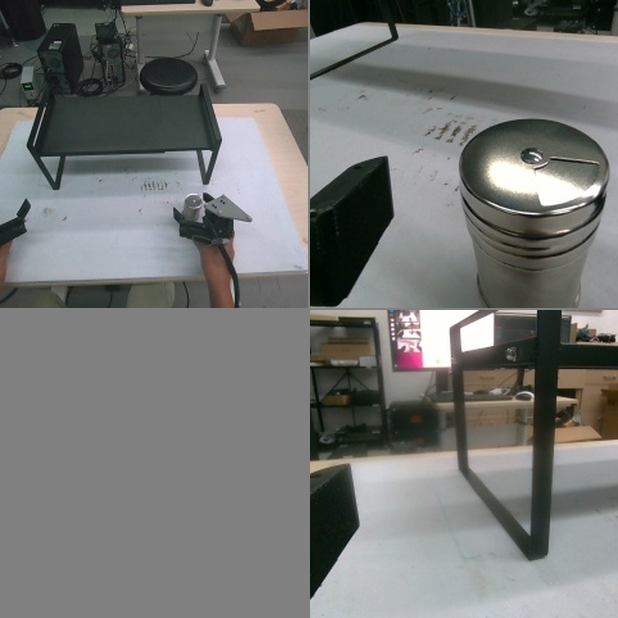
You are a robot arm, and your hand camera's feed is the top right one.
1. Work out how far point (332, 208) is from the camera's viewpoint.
approx. 6.5cm
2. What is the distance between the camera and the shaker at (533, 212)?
approx. 6.5cm
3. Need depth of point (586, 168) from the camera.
approx. 7.2cm
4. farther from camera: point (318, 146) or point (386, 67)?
point (386, 67)
